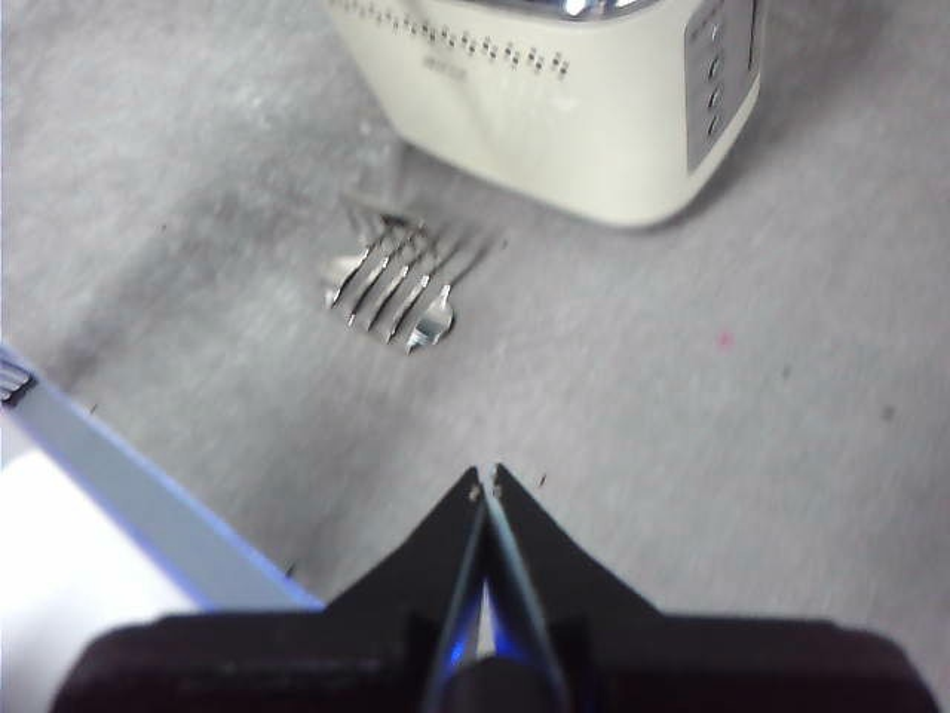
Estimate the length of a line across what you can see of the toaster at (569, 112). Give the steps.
Real span ≈ 23.8 cm
Opposite edges: (386, 112), (750, 112)
Span in pixels = 750 - 386 = 364 px
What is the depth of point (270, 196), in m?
0.540
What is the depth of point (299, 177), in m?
0.540
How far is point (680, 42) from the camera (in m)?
0.303
